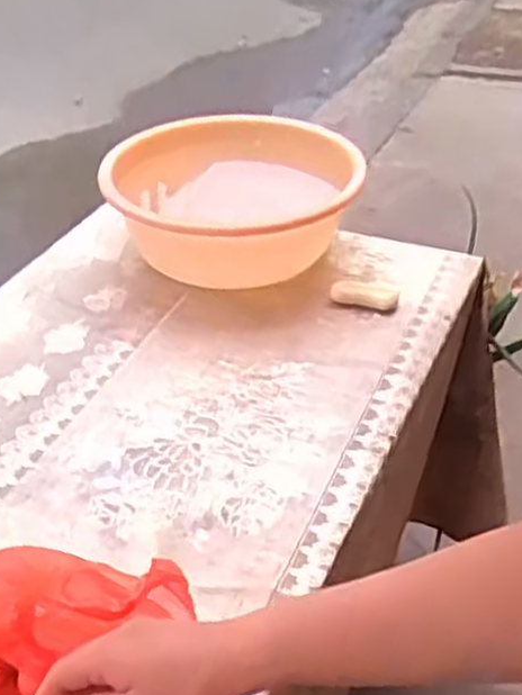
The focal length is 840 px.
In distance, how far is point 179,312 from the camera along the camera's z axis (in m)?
1.169

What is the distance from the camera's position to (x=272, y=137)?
1351mm

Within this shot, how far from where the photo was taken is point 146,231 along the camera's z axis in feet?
3.823

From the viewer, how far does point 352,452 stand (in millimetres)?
932

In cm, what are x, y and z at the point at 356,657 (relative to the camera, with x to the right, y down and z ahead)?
(4.8, 15.5, 41.3)

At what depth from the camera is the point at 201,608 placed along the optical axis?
755mm

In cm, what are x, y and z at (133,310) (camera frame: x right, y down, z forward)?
(-18.1, -5.1, 119.7)

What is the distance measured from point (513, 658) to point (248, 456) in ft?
1.811

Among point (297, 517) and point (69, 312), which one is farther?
point (69, 312)

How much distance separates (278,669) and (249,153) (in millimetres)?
1076

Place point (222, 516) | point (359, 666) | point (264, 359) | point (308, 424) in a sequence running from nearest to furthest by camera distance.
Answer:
point (359, 666), point (222, 516), point (308, 424), point (264, 359)

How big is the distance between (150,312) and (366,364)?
1.041 ft

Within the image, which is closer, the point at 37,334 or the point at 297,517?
the point at 297,517

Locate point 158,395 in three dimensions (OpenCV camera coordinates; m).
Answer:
(-0.126, 0.058, 1.022)

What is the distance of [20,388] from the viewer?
103.0 centimetres

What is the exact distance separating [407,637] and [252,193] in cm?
109.5

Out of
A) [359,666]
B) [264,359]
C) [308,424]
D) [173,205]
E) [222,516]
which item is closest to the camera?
[359,666]

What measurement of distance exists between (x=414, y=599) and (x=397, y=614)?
0.036 feet

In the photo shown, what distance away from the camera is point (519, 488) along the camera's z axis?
2031 millimetres

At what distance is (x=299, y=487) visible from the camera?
0.890 m

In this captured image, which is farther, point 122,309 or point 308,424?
point 122,309

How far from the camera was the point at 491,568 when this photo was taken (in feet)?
1.337

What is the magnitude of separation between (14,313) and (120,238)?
0.234 metres
